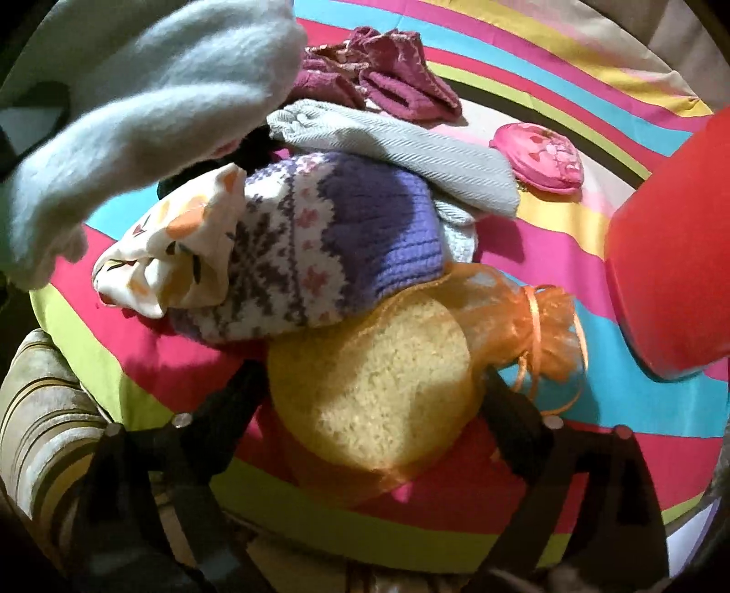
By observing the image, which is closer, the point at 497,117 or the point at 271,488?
the point at 271,488

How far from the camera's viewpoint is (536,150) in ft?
0.484

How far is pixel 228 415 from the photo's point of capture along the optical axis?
0.244 feet

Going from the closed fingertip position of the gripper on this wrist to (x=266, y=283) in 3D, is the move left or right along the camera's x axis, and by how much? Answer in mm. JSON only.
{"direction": "left", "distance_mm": 36}

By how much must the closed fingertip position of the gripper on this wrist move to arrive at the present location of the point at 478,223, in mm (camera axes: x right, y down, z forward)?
(59, -69, 14)

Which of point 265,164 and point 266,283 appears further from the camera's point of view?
point 265,164

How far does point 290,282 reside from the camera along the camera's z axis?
9.0 cm

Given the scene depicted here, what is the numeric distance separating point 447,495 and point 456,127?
229 millimetres

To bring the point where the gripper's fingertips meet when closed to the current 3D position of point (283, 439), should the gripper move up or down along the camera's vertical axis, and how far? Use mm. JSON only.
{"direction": "down", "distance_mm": 28}

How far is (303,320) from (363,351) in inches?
0.89

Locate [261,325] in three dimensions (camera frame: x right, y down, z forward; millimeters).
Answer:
(-37, 15, 91)

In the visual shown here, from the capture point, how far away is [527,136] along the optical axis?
0.153 meters

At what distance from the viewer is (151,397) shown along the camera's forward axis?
10.3 centimetres

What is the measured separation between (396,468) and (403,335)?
0.161ft

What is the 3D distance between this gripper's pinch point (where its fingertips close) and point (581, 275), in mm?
131

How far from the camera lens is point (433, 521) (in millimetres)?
86

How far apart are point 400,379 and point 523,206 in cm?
13.0

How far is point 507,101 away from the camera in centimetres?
21.1

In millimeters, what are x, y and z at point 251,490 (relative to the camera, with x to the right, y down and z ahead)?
(-52, 91, 91)

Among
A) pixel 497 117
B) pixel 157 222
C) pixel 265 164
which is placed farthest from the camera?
pixel 497 117

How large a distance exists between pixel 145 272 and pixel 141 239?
0.013 meters

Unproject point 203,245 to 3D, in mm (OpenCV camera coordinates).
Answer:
(-51, -12, 75)

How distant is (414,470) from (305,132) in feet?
0.497

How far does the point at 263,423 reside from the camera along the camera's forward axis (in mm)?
104

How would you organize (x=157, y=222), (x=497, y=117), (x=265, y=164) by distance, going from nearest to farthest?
1. (x=157, y=222)
2. (x=265, y=164)
3. (x=497, y=117)

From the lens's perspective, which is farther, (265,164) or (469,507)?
(265,164)

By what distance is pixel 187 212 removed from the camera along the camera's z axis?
80 mm
